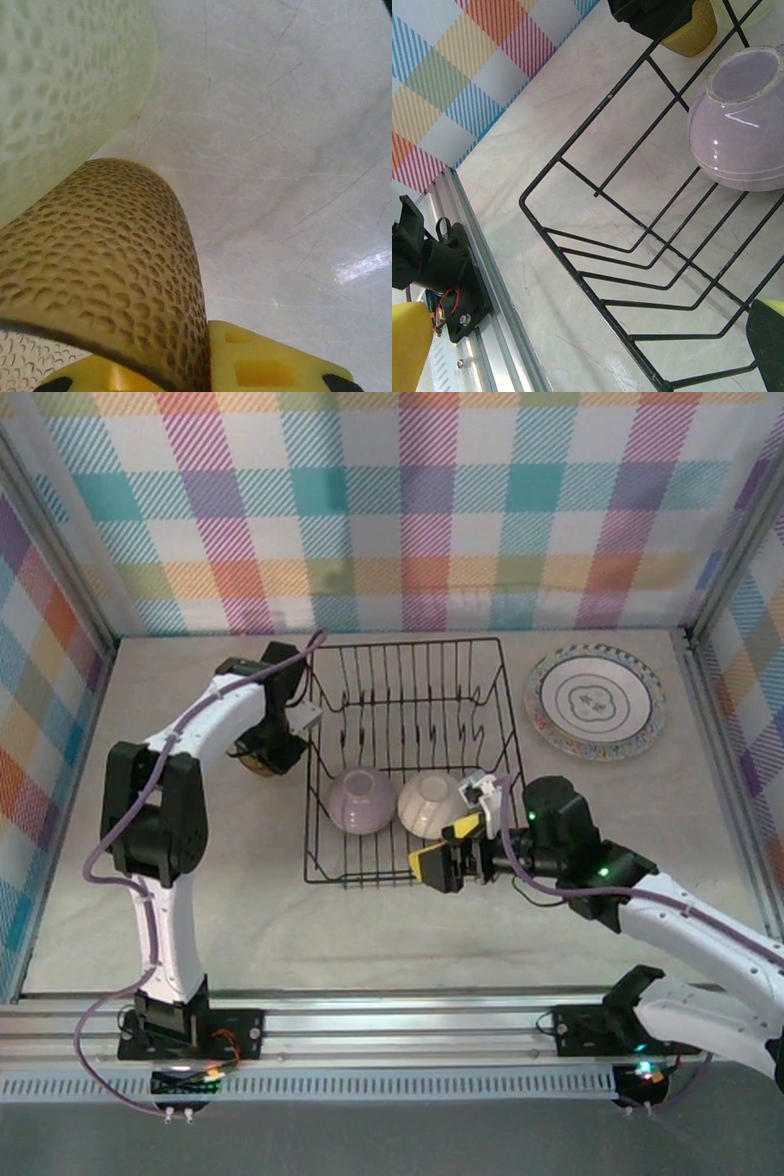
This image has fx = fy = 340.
Input: How far should the hand move laterally to line up with the dimpled amber cup near (93,261)? In m, please. Tell me briefly.
Output: 0.019 meters to the left.
Input: From the camera, how far is the dimpled amber cup near (93,261)? In m, please. Tell me briefly.
Output: 0.063 meters or so.
Input: in gripper frame, up/down to the dimpled amber cup near (93,261)? In m, please. Tell me briefly.
Output: Nudge it 0.036 meters up.
